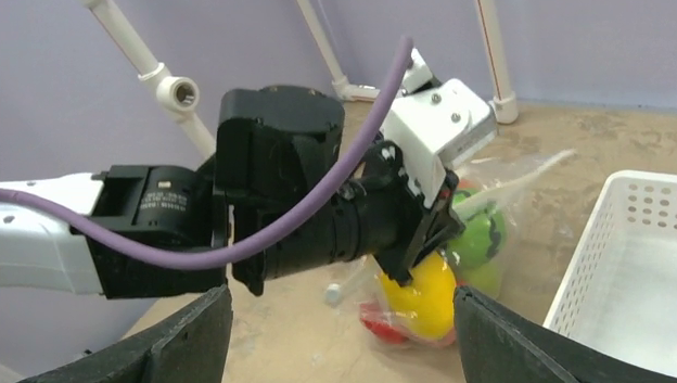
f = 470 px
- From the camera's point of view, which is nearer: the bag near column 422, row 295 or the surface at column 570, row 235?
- The bag near column 422, row 295.
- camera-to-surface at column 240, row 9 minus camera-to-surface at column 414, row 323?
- 16.3 inches.
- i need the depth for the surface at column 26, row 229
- 10.0 inches.
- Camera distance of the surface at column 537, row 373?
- 3.3 inches.
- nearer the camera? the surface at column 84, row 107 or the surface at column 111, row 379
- The surface at column 111, row 379.
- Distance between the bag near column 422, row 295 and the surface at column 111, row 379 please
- 13.6 inches.
